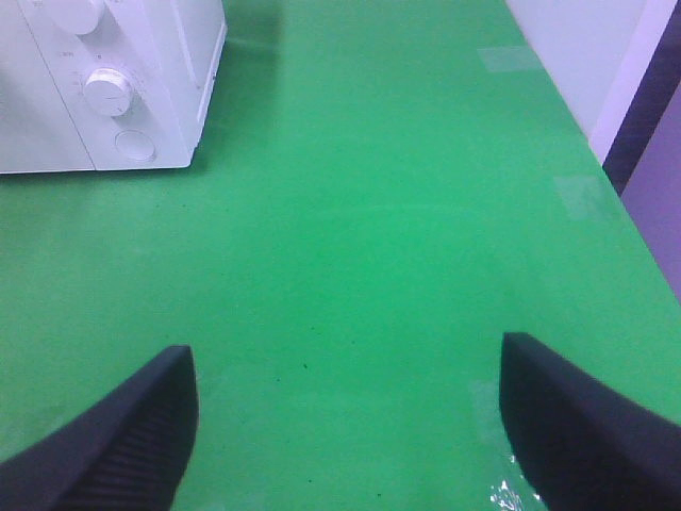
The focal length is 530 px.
- How far does the camera sit from the surface at <286, 319>, in cm? A rough figure will do.
- About 42 cm.
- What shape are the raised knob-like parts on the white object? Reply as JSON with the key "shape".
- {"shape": "round"}
- What is the Euclidean distance between the spot at <575, 54> and the spot at <64, 106>, in cm? A rough figure will do.
- About 52 cm, straight-line.
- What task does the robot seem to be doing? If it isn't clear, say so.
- Not clear; nothing is being gripped
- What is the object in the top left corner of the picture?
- It is a white, box-like object with round knob-like parts on its front.
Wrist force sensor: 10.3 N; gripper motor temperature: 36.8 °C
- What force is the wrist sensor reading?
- 10.3 N
- Does the spot at <64, 106> lie farther from the camera than the spot at <575, 54>? Return a boolean.
- False
